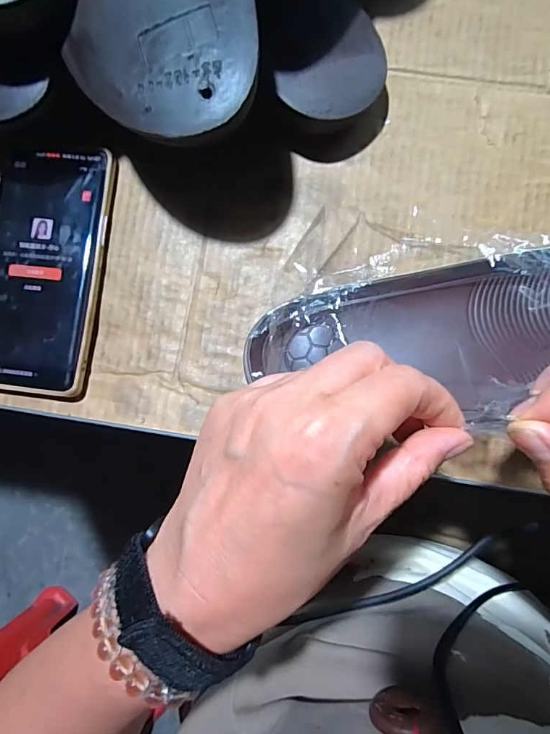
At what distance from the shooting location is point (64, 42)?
0.795 ft

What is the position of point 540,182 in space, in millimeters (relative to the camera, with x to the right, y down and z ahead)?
(169, -115, 270)

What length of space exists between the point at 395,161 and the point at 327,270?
0.276 ft

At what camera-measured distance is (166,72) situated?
220mm

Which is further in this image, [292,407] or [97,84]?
[97,84]

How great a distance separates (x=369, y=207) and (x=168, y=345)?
0.519 ft

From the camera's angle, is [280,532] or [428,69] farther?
[428,69]

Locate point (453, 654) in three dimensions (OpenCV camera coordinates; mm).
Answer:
(107, 171, 236)

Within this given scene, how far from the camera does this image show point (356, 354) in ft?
0.522

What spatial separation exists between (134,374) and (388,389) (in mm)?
195

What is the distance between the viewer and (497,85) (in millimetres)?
282

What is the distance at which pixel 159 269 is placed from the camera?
293 millimetres

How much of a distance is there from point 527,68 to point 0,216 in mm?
357

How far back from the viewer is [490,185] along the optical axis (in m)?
0.274

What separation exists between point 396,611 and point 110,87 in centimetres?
34.8

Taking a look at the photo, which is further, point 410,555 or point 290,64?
point 410,555

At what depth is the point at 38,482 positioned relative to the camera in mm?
1157

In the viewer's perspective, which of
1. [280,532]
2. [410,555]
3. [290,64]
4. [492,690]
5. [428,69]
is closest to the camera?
[280,532]

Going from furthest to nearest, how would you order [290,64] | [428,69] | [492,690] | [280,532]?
[428,69], [290,64], [492,690], [280,532]

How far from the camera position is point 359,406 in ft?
0.444

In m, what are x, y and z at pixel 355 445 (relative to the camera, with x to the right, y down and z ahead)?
(0.025, 0.025, 0.129)

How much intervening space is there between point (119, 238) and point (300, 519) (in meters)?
0.239

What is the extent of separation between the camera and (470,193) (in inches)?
10.82
